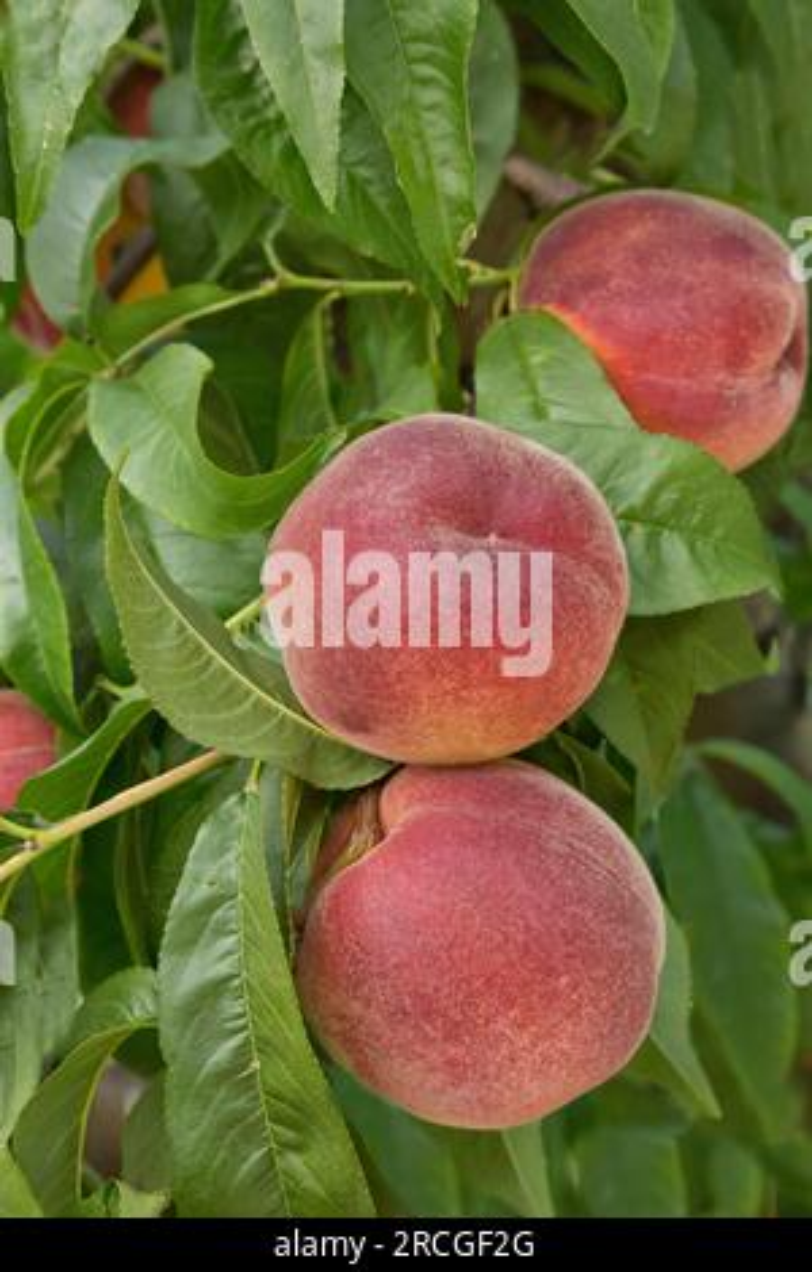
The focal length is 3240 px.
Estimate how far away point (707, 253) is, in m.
0.776
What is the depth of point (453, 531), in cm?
67.1
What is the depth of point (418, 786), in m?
0.685
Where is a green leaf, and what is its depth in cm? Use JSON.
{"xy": [242, 1048], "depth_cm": 66.6}
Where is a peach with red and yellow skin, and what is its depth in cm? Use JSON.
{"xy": [480, 945], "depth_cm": 65.7}
